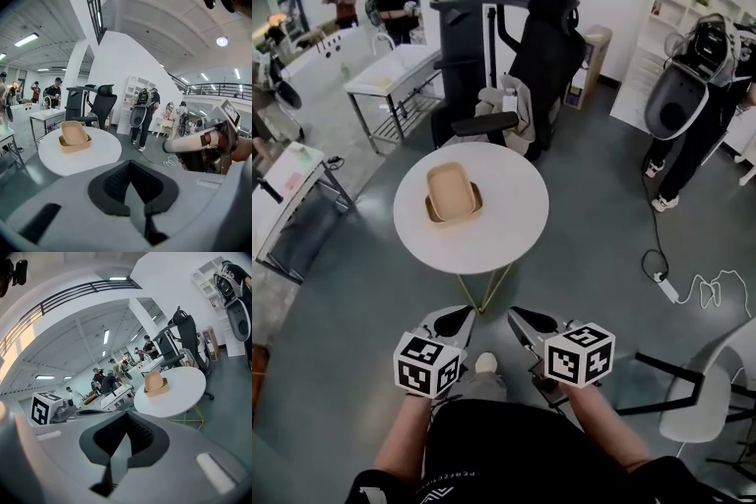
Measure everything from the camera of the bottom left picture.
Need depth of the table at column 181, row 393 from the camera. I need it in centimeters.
Roughly 33.2 cm from the viewpoint.
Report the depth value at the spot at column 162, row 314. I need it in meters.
Close to 3.706 m.
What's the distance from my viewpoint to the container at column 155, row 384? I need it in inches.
19.3 in, roughly.
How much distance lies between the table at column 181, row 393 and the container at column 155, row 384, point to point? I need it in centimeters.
Best guess: 18.5 cm.
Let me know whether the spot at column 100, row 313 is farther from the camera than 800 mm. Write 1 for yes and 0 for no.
1
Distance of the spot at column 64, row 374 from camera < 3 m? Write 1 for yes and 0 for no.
0
